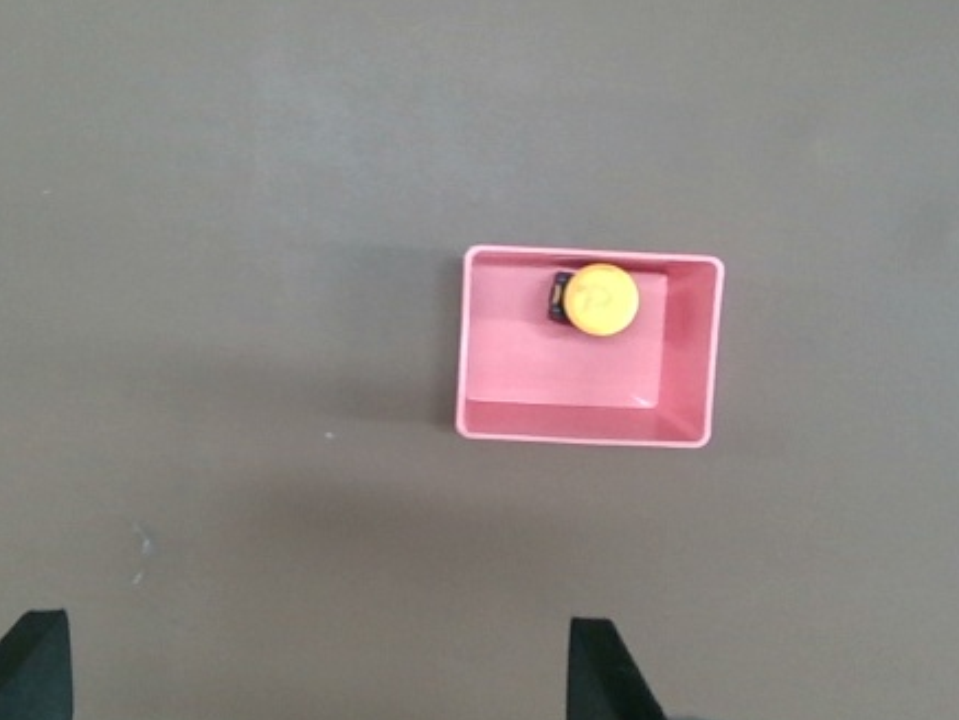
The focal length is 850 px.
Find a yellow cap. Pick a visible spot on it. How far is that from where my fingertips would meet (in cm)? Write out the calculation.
Where the fingertips would meet: at (327, 639), depth ≈ 16.4 cm
Yellow cap: at (600, 295), depth ≈ 47.0 cm
Forward = object depth − fingertip depth = 47.0 − 16.4 = 30.6 cm
Right of the fingertips ≈ 13.1 cm
Down from the fingertips ≈ -7.9 cm
Total distance = √(forward² + right² + down²) = √(30.6² + 13.1² + (-7.9)²) = 34.2 cm
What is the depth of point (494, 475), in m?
0.558
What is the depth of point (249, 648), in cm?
56.9
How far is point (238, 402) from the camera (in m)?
0.554
